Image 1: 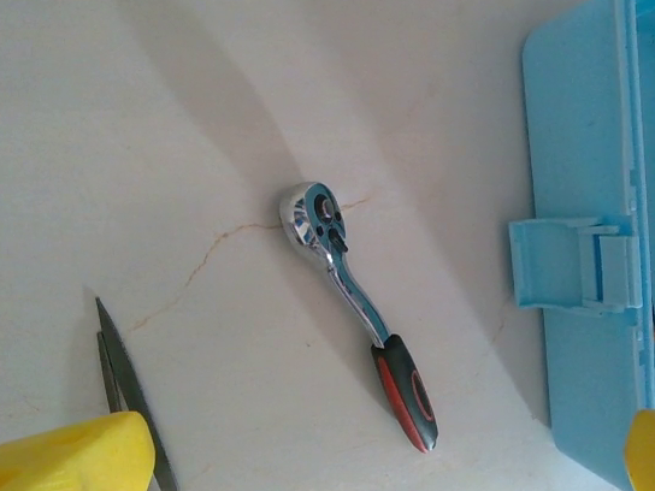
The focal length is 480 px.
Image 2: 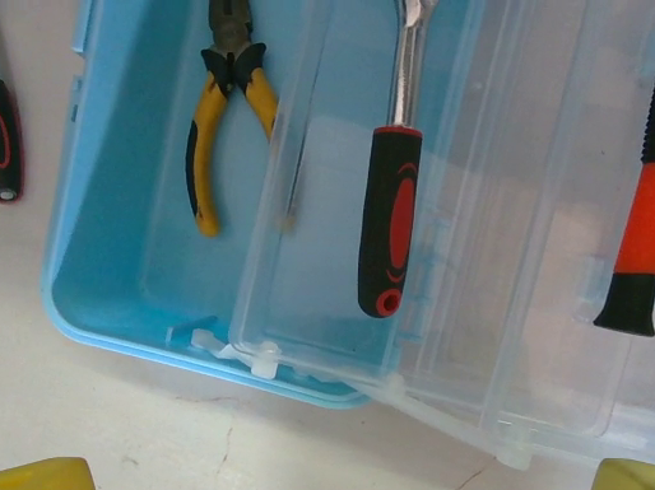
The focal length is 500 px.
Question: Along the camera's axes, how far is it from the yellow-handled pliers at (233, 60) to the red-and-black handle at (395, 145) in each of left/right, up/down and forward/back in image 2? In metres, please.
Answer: 0.073 right, 0.070 down, 0.082 back

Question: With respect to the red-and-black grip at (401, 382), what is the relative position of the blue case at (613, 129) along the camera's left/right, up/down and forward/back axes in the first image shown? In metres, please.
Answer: 0.089 right, 0.113 up, 0.022 back

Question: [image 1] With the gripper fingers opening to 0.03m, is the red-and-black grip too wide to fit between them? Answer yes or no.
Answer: no

